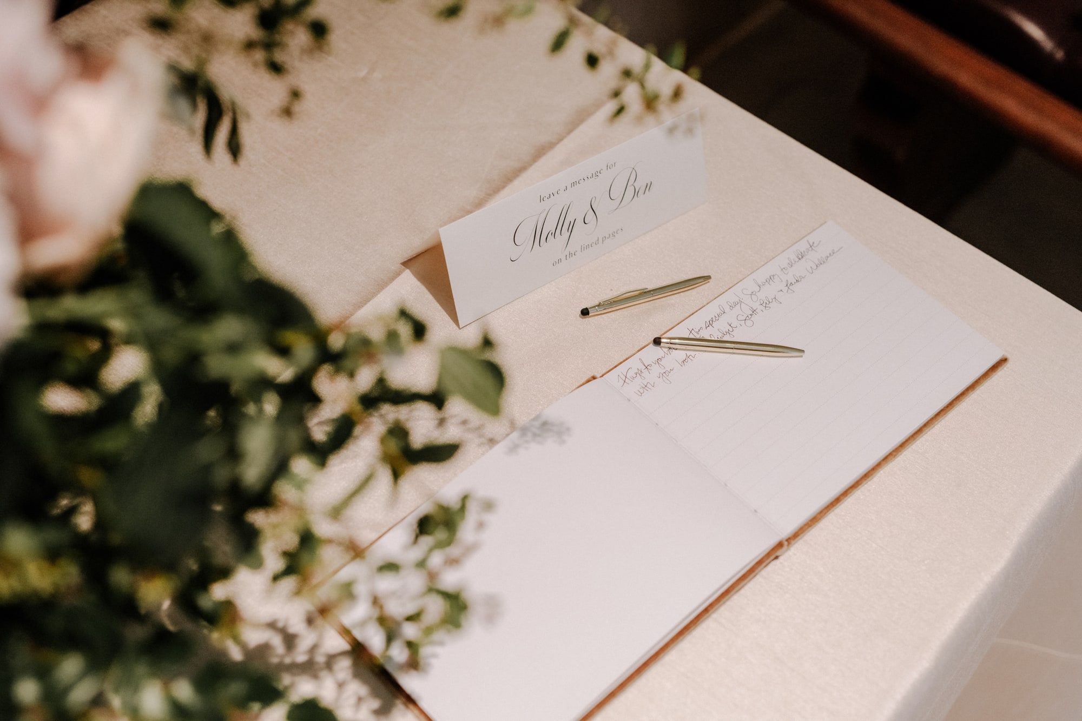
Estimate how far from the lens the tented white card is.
34.5 in

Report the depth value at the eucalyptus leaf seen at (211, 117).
23.9 in

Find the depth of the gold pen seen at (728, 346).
34.0 in

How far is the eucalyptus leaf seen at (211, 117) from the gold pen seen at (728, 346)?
16.9 in

